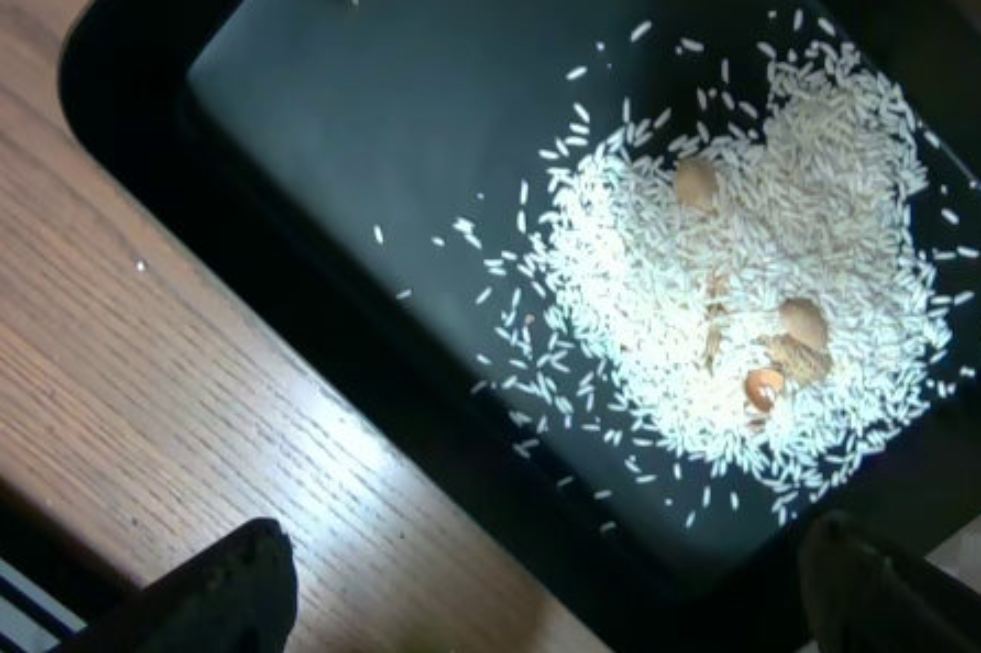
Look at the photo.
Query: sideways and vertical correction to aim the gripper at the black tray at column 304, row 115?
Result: Left 7.6 cm, up 2.6 cm.
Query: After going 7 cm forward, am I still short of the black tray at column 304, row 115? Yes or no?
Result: Yes.
